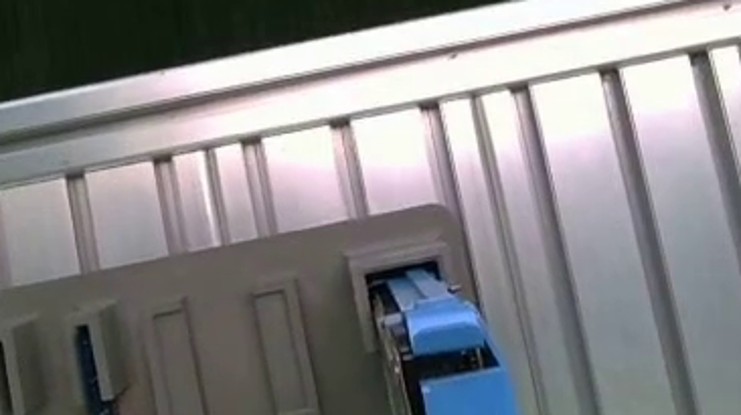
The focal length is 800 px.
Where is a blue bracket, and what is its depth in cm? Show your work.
Location: (468, 405)
Endpoints: (421, 389), (502, 366)
Size in the image = sqrt((502 - 421)^2 + (389 - 366)^2) = 84 px
Real size: about 2.0 cm
Depth = focal length * real size / size in the image = 800 * 2.0 / 84 = 19.0 cm
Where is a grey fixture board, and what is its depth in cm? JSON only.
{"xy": [243, 375], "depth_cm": 32.7}
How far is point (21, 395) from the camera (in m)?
0.31
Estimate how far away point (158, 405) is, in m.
0.32
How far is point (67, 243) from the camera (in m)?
0.34
